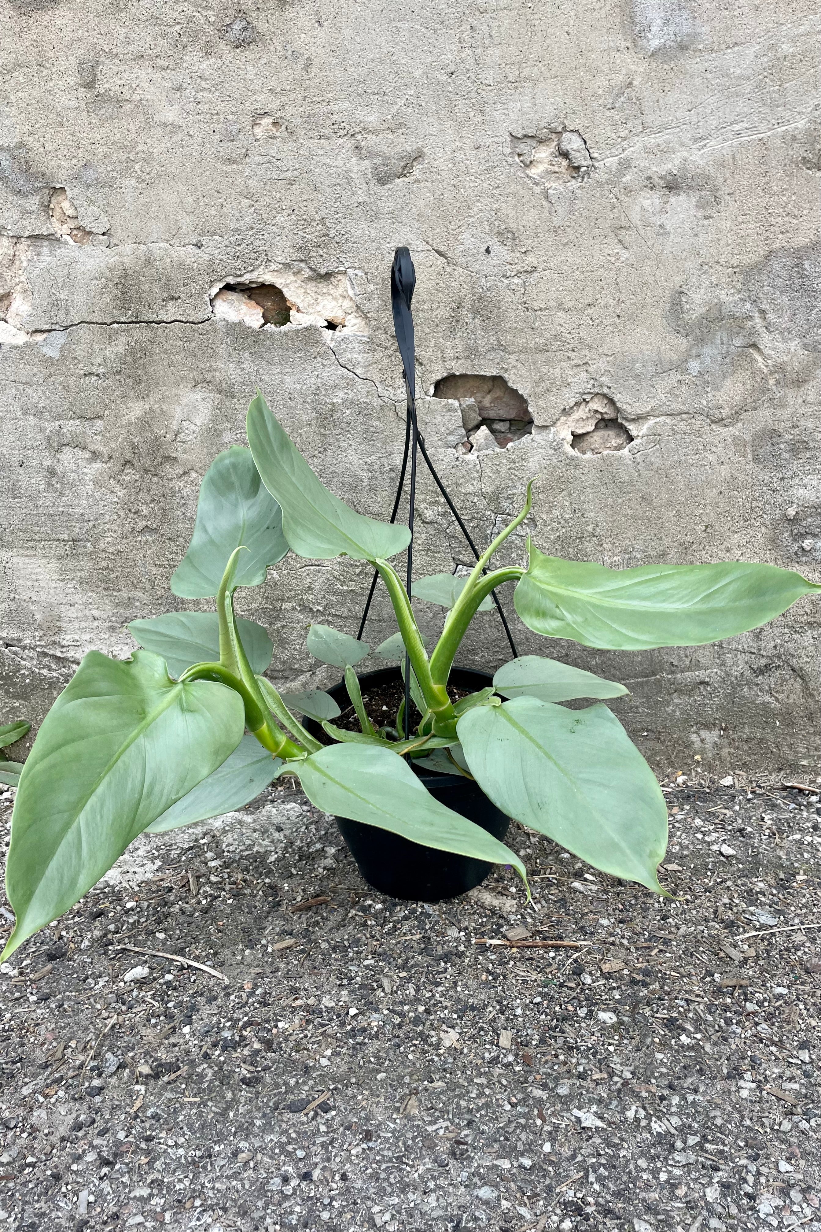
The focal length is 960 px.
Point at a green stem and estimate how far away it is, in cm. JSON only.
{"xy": [473, 599], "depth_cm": 85.5}
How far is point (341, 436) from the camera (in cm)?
108.2
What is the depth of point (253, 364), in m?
1.064
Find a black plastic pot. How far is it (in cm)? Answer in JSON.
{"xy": [414, 858], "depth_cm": 91.1}
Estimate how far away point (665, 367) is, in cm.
103.3
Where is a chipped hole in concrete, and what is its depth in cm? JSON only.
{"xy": [289, 300], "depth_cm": 105.9}
